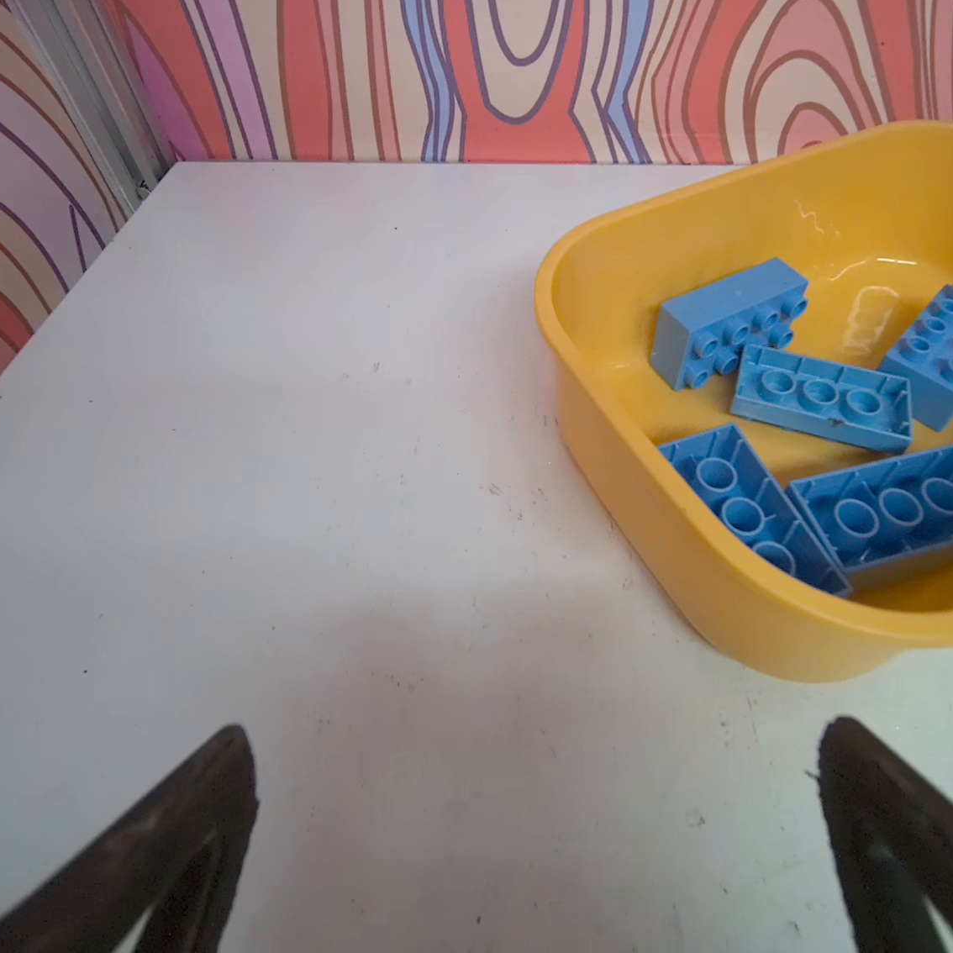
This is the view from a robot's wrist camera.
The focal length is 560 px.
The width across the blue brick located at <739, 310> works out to 0.029 m.
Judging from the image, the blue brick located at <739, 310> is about 0.068 m long.
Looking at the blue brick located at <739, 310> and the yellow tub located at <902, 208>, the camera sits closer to the blue brick.
